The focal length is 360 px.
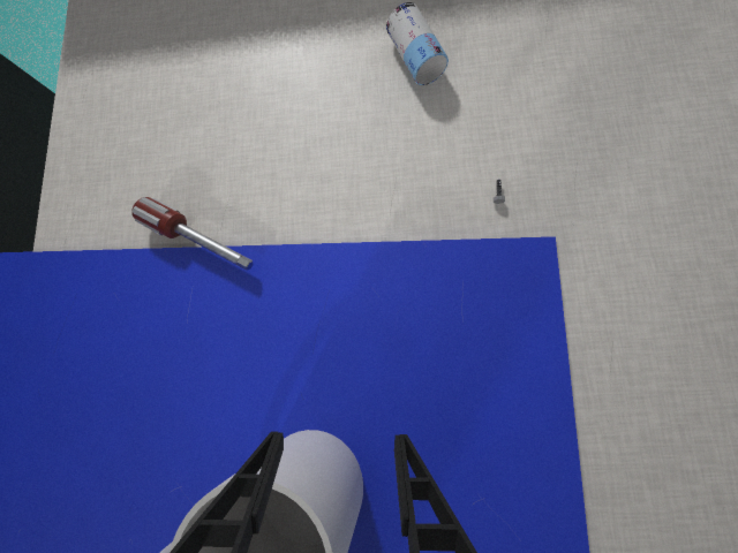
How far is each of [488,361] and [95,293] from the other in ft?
1.133

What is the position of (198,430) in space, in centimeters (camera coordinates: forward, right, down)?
(29.1, -13.7, 12.4)

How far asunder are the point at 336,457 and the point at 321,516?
7.1cm

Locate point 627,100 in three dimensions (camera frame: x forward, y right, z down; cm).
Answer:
(31.4, 22.5, -15.3)

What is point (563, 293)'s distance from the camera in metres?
0.287

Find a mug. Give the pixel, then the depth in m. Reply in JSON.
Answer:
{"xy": [314, 486], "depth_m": 0.188}

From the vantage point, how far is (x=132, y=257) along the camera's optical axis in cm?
32.8

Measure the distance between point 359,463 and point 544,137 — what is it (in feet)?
1.021

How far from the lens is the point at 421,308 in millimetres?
293

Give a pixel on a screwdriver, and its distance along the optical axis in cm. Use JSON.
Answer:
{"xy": [177, 226], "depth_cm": 31.0}

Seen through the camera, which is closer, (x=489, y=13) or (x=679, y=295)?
(x=679, y=295)

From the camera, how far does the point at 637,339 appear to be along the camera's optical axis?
27.5 centimetres

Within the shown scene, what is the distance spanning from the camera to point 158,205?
310mm

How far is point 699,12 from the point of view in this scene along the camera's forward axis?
32.4 cm

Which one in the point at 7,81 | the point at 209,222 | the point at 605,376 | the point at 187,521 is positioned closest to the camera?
the point at 187,521

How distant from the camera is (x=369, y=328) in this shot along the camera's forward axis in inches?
11.56

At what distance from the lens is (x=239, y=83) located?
0.358 meters

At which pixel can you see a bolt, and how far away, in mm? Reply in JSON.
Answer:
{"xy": [498, 196], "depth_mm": 298}

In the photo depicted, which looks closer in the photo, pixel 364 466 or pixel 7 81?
pixel 364 466

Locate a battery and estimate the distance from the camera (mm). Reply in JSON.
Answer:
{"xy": [416, 44], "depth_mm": 309}

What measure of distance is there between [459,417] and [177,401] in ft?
0.748
